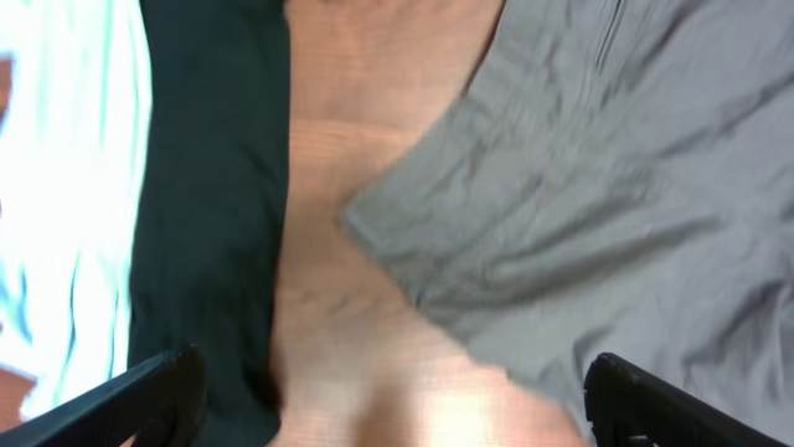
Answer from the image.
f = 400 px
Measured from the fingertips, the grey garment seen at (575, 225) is 0.336m away.
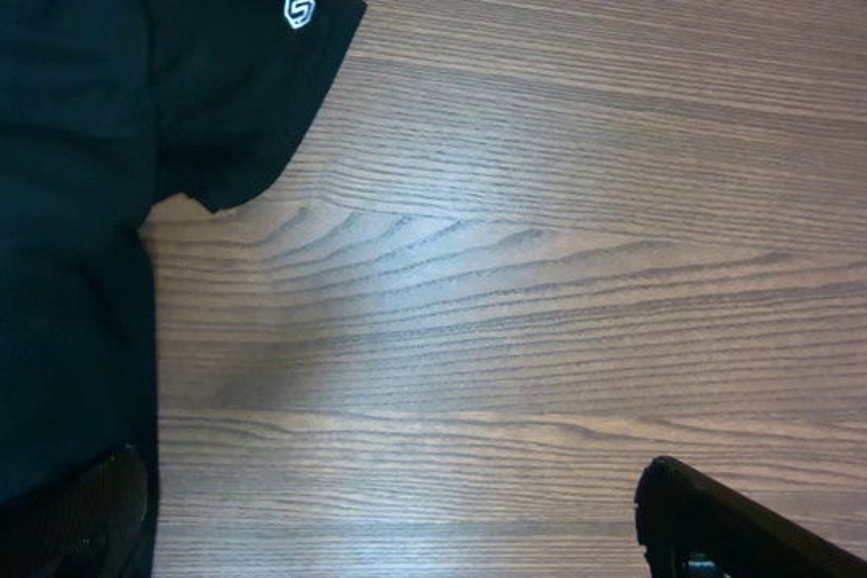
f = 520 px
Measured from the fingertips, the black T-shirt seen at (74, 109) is 0.257m away.
